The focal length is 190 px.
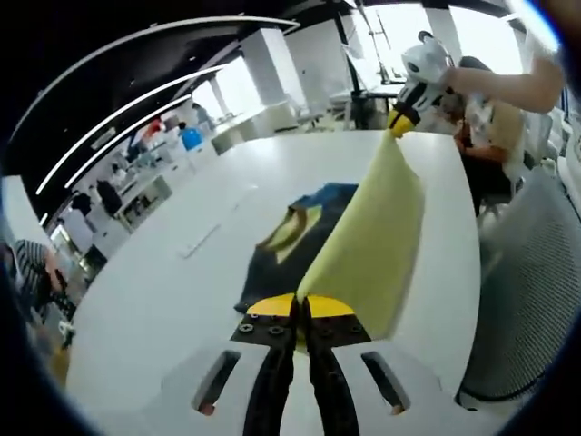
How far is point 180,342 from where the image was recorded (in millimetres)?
236

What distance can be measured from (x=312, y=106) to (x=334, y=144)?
119.88 inches

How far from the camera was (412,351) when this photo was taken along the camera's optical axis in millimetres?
155

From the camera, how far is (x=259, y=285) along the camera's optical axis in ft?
0.96

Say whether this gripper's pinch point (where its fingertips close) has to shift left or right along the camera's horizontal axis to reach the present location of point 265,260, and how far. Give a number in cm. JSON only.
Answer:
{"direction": "left", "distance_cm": 5.6}

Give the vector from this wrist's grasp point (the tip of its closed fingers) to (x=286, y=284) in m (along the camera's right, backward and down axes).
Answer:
(-0.016, -0.158, 0.057)

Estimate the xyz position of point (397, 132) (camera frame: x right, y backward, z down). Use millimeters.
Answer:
(178, -292, -149)

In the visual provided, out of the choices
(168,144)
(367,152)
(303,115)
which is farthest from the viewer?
(303,115)

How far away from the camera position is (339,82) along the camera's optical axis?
2.29 meters

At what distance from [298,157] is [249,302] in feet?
1.70

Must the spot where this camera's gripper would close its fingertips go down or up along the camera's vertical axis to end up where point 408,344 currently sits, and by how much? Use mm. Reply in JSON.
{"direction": "down", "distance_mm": 108}

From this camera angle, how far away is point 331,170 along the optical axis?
0.52 metres

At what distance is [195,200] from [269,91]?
3.95 meters

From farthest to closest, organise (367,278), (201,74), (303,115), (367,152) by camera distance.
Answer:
1. (201,74)
2. (303,115)
3. (367,152)
4. (367,278)

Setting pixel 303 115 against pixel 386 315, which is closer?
pixel 386 315

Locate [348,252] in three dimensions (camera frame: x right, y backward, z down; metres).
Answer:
(0.042, -0.159, 0.032)

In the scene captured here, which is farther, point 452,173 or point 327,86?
point 327,86

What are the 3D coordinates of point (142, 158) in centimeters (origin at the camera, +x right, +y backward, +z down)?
(-422.2, -378.2, -152.4)

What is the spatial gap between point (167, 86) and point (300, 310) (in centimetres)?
566.0

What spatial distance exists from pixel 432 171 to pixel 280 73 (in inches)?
159.61

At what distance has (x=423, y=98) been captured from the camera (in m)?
0.25

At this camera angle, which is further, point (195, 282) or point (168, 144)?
point (168, 144)

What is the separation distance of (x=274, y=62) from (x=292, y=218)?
4.10 m

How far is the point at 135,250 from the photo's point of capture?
0.54 metres

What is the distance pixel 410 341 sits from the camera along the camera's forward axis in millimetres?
168

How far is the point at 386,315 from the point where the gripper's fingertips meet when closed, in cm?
14.0

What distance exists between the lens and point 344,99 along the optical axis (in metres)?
1.90
